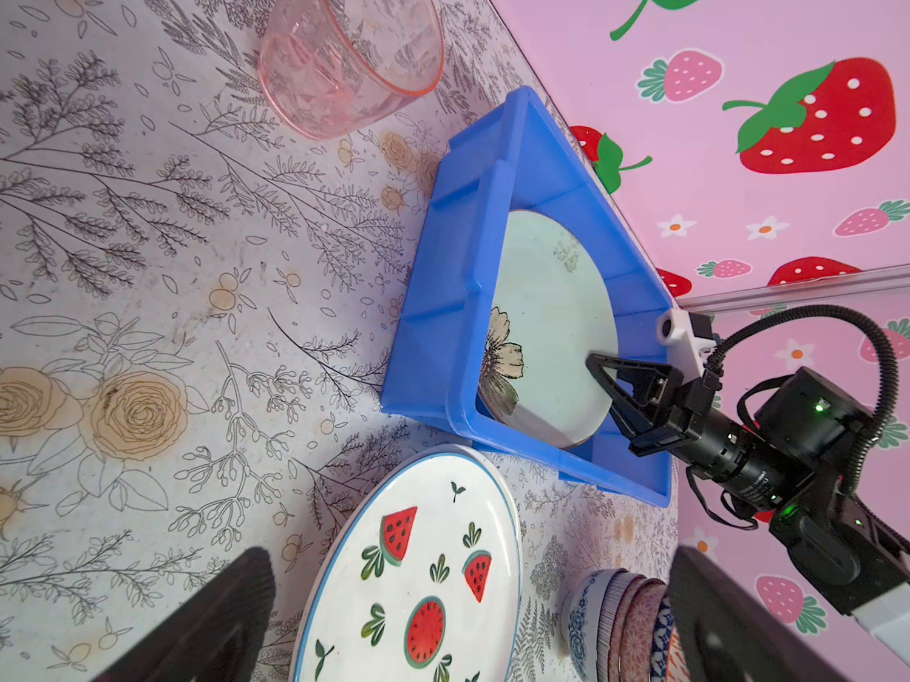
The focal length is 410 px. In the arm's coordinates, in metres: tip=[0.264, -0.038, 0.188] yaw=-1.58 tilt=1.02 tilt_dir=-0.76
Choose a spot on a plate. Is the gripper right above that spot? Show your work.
Plate: at (412, 610)
Going straight down, the gripper lands at: (211, 494)
Gap right in the image ≈ 0.124 m
Gap up in the image ≈ -0.082 m
Image right, in the arm's axes = (cos(yaw), sin(yaw)) = (cos(-1.58), sin(-1.58)) = (-0.009, -1.000)
Image up, in the arm's axes = (-sin(yaw), cos(yaw)) = (1.000, -0.009)
Move = gap right × image right + gap up × image up = 0.124 × (-0.009, -1.000) + (-0.082) × (1.000, -0.009) = (-0.083, -0.123) m
Target = tip + move = (0.264, -0.038) + (-0.083, -0.123) = (0.181, -0.161) m
Length of the move = √((-0.083)² + (-0.123)²) = 0.148 m
Lined up (within 0.02 m)? 0.148 ≥ 0.02, so no
